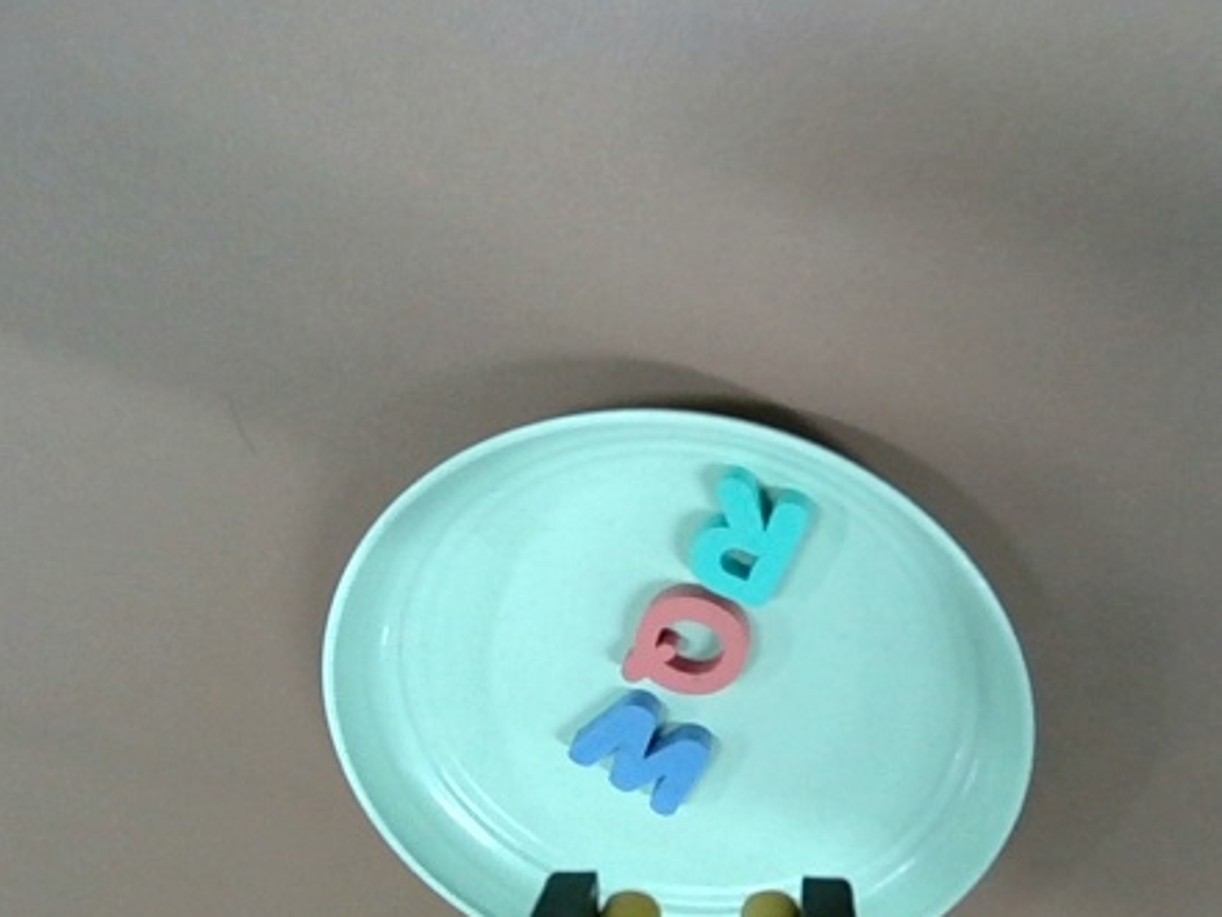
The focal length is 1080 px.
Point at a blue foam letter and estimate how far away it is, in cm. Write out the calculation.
Position in the image: (654, 759)
Opposite edges: (596, 718), (695, 779)
Size in pixels = sqrt((695 - 596)^2 + (779 - 718)^2) = 116 px
Real size ≈ 3.6 cm
Depth = focal length * real size / size in pixels = 1080 * 3.6 / 116 = 33.5 cm
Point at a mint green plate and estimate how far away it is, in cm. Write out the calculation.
Position in the image: (870, 765)
Opposite edges: (326, 686), (1028, 686)
Size in pixels = 1028 - 326 = 702 px
Real size ≈ 19.3 cm
Depth = focal length * real size / size in pixels = 1080 * 19.3 / 702 = 29.7 cm
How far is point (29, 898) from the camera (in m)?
0.392
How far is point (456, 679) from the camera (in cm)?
32.3
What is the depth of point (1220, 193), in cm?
24.7
